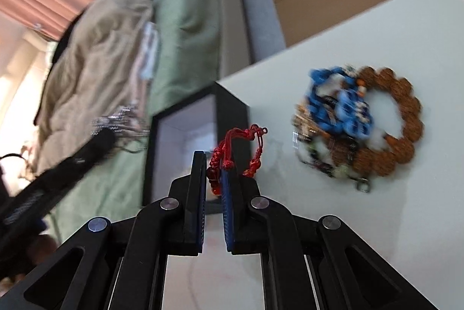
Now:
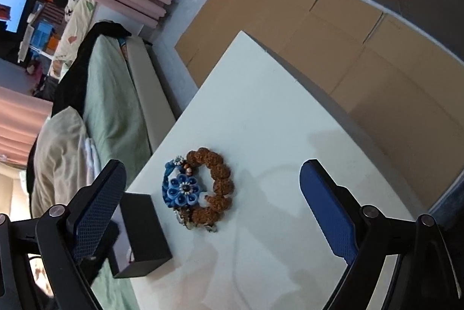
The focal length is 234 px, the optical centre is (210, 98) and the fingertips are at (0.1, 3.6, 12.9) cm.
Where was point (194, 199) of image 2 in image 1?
[368, 132]
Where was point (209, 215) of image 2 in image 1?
[390, 163]
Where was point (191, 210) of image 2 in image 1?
[357, 148]
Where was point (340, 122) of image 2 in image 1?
out of view
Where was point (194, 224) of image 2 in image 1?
[354, 170]
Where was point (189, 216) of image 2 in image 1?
[352, 156]
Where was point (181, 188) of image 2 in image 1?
[358, 109]
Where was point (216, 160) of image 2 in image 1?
[409, 91]
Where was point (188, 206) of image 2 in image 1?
[355, 139]
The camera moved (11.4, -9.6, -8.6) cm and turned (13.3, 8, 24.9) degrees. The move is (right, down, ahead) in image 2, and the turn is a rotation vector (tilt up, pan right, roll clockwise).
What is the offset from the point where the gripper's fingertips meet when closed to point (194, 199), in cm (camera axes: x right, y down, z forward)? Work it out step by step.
In image 1: (368, 132)
Lens distortion: too large to triangulate
Depth by eye ~ 23.0 cm
Right of the camera ~ -1.7 cm
Down from the camera ~ 10.6 cm
From the fingertips = (right, down, depth) - fingertips = (-1.7, 10.6, 23.0) - (0.1, 3.6, 12.9) = (-1.8, 7.0, 10.1) cm
Would the fingertips close on that exact spot? no
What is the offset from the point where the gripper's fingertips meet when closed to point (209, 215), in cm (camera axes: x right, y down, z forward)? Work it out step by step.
In image 1: (390, 163)
Lens distortion: too large to triangulate
Depth by eye ~ 21.2 cm
Right of the camera ~ -0.1 cm
Down from the camera ~ 11.6 cm
From the fingertips = (right, down, depth) - fingertips = (-0.1, 11.6, 21.2) - (0.1, 3.6, 12.9) = (-0.2, 8.0, 8.3) cm
Would the fingertips close on that exact spot? no
